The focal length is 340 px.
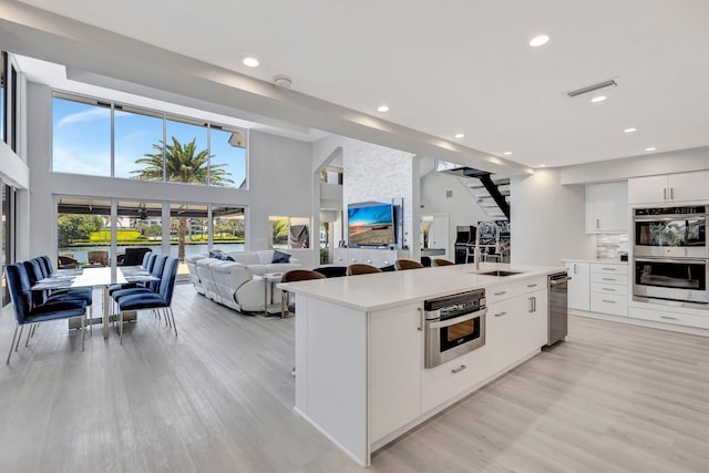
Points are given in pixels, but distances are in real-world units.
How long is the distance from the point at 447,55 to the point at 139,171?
8.40m

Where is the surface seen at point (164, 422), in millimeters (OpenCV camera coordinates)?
(-1270, 1244, 2246)

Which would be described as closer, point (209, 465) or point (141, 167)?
point (209, 465)

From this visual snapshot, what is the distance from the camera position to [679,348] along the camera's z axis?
3.83 metres

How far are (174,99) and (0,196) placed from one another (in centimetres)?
314

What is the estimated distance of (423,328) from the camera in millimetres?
2158

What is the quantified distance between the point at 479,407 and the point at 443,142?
10.3 feet

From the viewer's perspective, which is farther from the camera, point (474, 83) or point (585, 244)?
point (585, 244)

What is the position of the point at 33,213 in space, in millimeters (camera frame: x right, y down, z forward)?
(-6638, -482, 6957)

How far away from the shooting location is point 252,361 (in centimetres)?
332

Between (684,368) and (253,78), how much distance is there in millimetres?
4752

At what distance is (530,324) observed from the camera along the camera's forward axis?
133 inches

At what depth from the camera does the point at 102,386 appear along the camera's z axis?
2771 millimetres

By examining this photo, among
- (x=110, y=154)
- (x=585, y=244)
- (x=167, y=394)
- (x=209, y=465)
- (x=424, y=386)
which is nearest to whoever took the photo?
(x=209, y=465)

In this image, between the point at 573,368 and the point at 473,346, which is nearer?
the point at 473,346

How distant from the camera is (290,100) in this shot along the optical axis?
289 cm

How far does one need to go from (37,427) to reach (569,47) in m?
4.27

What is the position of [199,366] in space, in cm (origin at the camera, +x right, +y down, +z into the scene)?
(-147, 124, 321)

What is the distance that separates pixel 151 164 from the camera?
8.47m

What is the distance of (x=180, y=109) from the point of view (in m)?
8.41

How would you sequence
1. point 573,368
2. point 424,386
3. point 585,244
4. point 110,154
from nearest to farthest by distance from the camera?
point 424,386 < point 573,368 < point 585,244 < point 110,154

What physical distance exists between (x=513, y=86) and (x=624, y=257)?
3.97 meters

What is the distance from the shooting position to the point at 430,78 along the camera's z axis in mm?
2670
